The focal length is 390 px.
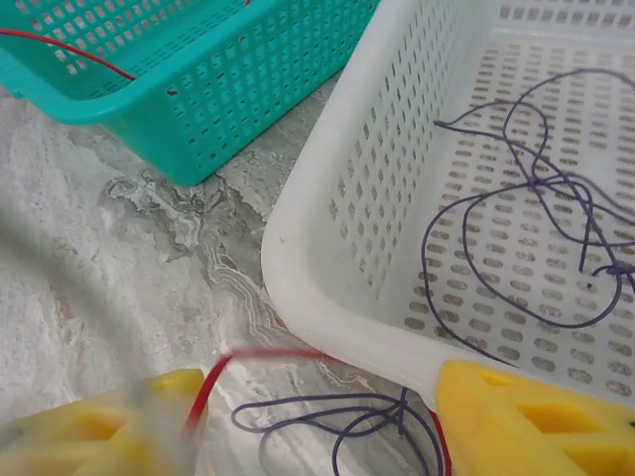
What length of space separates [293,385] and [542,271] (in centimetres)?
14.8

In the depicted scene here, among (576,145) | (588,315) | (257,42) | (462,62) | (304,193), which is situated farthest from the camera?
(462,62)

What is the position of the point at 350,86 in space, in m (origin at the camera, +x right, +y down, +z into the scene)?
(0.013, -0.062, 0.159)

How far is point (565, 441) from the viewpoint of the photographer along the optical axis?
0.192 feet

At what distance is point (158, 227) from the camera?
0.885 ft

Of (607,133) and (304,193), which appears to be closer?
(304,193)

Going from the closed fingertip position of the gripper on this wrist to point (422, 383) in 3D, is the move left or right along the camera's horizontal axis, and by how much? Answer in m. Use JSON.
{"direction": "right", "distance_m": 0.025}

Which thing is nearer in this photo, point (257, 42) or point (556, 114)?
point (257, 42)

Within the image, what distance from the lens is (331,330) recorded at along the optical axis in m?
0.107

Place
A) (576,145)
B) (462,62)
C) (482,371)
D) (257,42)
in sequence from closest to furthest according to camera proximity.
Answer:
1. (482,371)
2. (257,42)
3. (576,145)
4. (462,62)

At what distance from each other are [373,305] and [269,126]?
175 mm

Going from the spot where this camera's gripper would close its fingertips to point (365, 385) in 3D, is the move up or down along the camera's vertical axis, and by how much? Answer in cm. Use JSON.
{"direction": "down", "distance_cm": 4.0}

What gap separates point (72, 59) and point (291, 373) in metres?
0.348

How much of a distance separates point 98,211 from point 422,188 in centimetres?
23.2

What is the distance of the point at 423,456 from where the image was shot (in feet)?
0.582

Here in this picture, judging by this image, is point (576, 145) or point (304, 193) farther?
point (576, 145)

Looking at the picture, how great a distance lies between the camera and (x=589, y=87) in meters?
0.277

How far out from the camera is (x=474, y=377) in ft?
0.268

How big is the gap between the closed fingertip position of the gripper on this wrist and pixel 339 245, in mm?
66

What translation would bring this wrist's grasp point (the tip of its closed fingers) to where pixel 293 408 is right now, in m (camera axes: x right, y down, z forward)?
(-0.014, 0.051, 0.103)

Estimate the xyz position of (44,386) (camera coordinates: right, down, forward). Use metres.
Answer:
(-0.157, 0.085, 0.219)

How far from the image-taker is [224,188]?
0.281 metres

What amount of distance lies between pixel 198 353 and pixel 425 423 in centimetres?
12.5

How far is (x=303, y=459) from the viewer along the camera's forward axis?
0.600 ft

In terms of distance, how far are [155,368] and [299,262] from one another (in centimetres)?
14.6

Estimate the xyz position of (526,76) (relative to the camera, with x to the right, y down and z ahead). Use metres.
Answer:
(0.158, -0.123, 0.292)

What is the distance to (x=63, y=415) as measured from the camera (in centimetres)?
6.9
